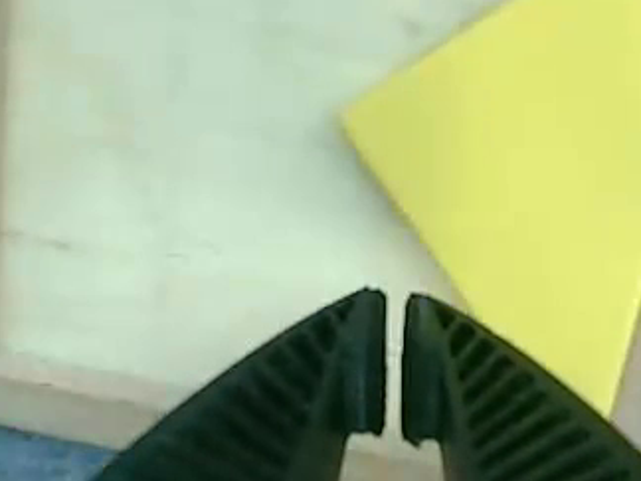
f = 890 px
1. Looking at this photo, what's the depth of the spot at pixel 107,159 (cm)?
14.2 cm
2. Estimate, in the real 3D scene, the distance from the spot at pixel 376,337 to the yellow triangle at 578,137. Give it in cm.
3.8 cm
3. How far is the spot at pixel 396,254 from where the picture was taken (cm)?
13.8 cm
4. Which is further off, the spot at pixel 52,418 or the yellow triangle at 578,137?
the spot at pixel 52,418
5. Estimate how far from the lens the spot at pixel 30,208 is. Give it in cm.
14.6 cm
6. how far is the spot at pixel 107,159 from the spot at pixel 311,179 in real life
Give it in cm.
3.2 cm
